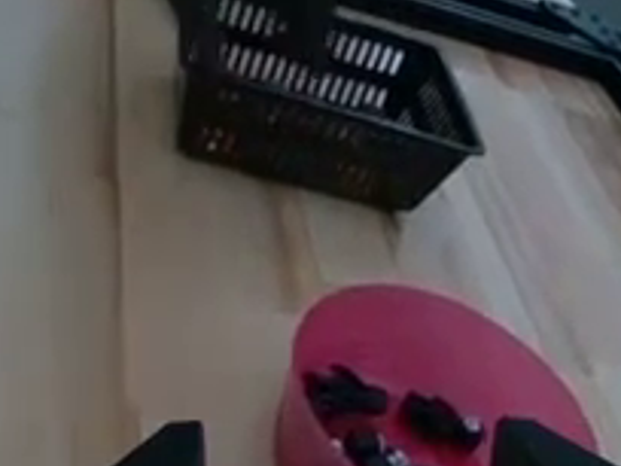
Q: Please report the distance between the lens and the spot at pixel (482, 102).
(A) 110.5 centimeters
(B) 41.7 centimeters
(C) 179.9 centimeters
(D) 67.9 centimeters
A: D
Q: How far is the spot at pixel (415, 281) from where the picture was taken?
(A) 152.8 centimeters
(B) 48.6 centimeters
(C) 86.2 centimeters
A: B
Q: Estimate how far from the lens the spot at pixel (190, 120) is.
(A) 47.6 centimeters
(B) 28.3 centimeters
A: A
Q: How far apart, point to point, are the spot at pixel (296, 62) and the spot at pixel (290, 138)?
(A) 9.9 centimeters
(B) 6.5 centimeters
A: A
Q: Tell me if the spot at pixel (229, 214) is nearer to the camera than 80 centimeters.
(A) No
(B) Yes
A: B
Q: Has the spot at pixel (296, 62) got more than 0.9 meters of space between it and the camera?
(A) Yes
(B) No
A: B
